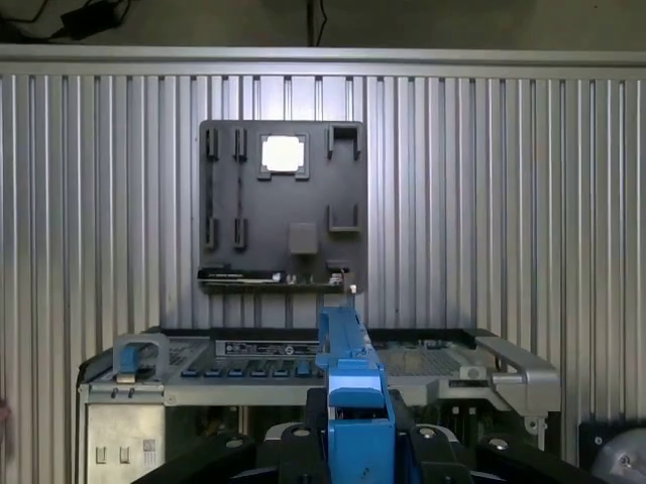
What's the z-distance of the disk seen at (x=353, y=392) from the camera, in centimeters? 11.3 cm
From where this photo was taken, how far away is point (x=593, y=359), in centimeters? 51.0 cm
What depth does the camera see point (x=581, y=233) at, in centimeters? 51.2 cm
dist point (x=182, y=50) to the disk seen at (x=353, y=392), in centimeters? 51.5 cm
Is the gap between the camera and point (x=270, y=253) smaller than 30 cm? no
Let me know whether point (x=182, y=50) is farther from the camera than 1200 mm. no
